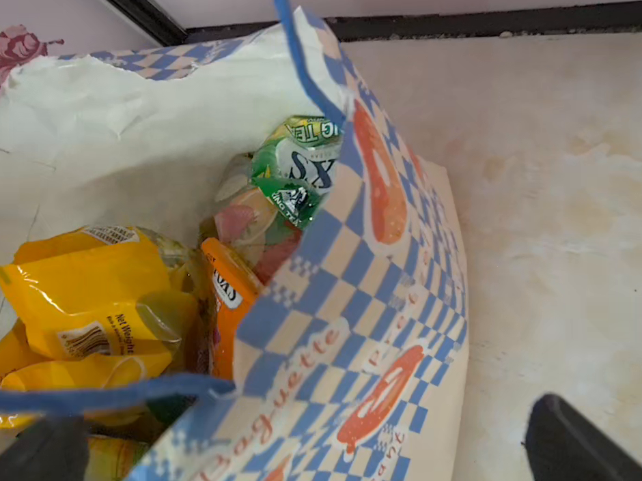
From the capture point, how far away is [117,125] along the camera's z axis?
0.295m

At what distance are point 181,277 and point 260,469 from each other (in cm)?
16.3

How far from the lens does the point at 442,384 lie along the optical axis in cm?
25.3

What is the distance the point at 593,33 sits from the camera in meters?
0.372

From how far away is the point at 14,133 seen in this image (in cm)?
28.2

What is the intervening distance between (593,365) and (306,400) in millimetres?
244

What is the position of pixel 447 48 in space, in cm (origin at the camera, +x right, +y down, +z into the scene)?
(12.1, -17.4, 42.1)

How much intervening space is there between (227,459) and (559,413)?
3.15 inches

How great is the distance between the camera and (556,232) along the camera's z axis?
339mm

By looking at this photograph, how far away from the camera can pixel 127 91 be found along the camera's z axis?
26.2cm

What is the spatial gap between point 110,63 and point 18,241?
14.0 centimetres

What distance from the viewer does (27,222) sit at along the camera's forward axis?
306mm

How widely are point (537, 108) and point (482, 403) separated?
0.703ft

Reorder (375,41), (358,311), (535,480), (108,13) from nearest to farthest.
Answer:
(535,480), (358,311), (375,41), (108,13)

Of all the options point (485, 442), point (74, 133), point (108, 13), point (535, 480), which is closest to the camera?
point (535, 480)

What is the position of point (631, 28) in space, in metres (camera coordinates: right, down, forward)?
(0.252, -0.161, 0.358)

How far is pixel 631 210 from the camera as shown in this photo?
318mm

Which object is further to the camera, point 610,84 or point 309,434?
point 610,84

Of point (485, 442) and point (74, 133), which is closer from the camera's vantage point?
point (74, 133)

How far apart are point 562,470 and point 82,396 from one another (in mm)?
174

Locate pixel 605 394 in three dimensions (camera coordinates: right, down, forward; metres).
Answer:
(0.175, 0.085, 0.304)

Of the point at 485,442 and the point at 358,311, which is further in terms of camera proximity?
the point at 485,442

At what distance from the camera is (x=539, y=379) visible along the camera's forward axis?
1.061 feet
